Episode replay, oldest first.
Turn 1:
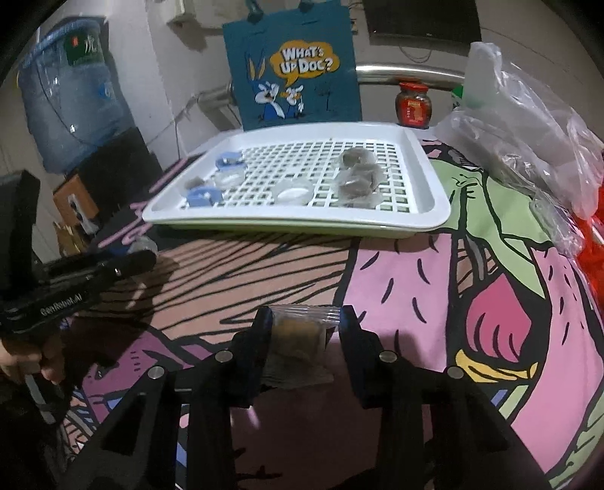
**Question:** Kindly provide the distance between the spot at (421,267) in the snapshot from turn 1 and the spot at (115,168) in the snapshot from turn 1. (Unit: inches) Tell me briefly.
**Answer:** About 23.8 inches, straight-line.

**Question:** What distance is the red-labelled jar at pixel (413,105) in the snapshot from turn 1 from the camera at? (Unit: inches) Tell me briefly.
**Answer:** Around 14.5 inches.

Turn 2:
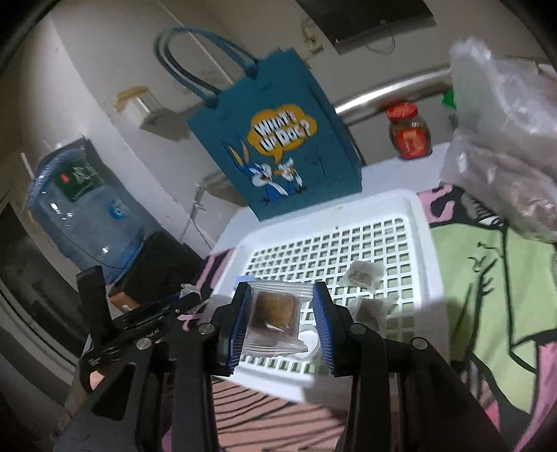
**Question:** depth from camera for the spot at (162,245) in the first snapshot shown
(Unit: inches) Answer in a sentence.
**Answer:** It's roughly 9.1 inches from the lens.

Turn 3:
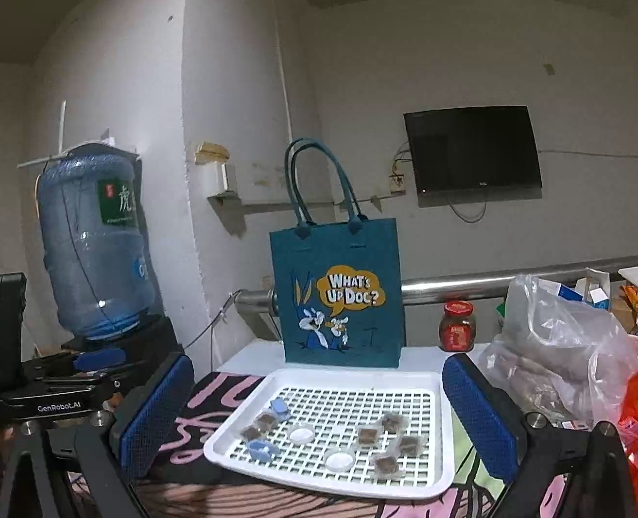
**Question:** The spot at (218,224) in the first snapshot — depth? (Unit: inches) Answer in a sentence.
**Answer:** It's roughly 7.4 inches from the lens.

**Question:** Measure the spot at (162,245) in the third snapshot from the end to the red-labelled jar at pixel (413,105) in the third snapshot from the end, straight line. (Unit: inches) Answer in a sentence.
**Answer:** My estimate is 20.0 inches.

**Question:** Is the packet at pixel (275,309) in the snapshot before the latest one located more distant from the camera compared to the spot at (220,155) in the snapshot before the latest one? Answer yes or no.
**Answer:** no

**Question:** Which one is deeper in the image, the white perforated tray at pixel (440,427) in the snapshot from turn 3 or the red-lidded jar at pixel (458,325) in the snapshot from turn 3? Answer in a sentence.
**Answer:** The red-lidded jar is further.

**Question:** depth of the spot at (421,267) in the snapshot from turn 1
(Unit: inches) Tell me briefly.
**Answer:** 6.3 inches.

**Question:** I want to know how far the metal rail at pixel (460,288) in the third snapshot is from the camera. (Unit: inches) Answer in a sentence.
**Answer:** It's 24.0 inches away.

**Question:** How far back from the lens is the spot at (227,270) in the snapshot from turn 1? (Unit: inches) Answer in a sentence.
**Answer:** I'd estimate 7.5 inches.

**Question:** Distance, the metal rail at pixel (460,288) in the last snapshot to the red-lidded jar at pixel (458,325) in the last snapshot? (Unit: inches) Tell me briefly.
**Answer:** Around 3.6 inches, point to point.

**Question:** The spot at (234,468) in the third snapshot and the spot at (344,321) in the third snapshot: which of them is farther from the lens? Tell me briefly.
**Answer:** The spot at (344,321) in the third snapshot, by depth.

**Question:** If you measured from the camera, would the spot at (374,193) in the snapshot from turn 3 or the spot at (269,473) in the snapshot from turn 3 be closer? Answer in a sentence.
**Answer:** The nearer one is the spot at (269,473) in the snapshot from turn 3.

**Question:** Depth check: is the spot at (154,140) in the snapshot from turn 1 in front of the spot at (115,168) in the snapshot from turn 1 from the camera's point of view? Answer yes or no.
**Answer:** no

